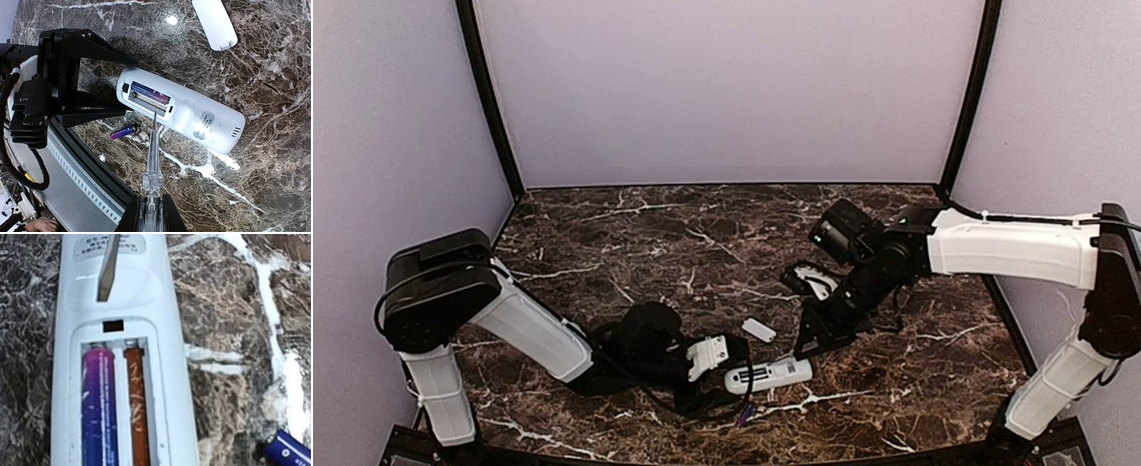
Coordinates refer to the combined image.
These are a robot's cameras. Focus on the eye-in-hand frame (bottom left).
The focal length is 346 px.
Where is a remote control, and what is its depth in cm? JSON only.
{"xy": [179, 428], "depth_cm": 9.5}
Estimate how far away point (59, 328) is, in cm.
11.8
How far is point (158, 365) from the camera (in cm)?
10.5
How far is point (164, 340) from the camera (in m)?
0.109
